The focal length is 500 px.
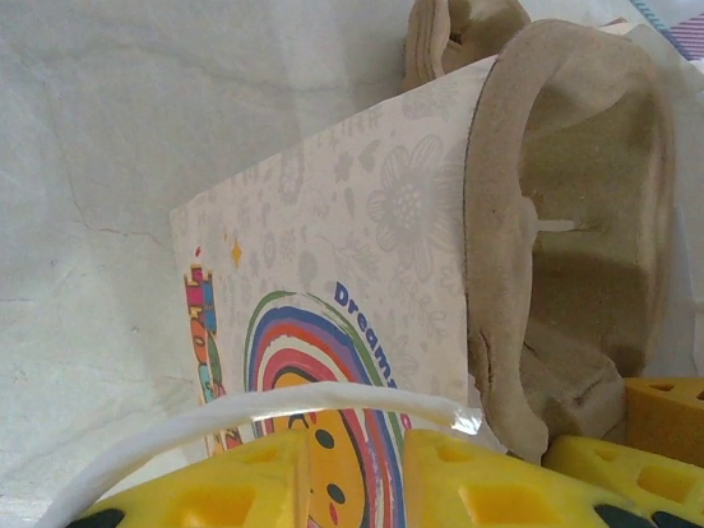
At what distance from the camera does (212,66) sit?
33.9 cm

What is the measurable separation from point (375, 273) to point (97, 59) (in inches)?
10.77

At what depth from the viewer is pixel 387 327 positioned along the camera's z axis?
11.8 cm

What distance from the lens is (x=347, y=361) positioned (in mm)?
133

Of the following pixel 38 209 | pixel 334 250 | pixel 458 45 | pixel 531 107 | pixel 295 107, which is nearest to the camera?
pixel 531 107

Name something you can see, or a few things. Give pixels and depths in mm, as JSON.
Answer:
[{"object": "carrier", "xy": [589, 214], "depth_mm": 168}, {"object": "bag", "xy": [334, 253], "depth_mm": 132}]

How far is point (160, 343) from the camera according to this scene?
1.046ft

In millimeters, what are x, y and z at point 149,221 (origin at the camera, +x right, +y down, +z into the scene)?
(-128, -27, 317)

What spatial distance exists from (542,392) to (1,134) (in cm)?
30.3

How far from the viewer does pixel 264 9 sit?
36.0 centimetres

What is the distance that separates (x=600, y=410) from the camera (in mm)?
138

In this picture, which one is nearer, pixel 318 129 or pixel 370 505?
pixel 370 505

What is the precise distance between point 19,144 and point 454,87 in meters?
0.28

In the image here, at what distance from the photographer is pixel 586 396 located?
0.14 metres

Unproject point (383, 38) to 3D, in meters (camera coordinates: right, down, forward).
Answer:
(0.026, -0.188, 0.417)

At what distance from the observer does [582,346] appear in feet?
0.51

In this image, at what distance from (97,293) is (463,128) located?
0.27 m

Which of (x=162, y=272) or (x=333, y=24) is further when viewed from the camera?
(x=333, y=24)
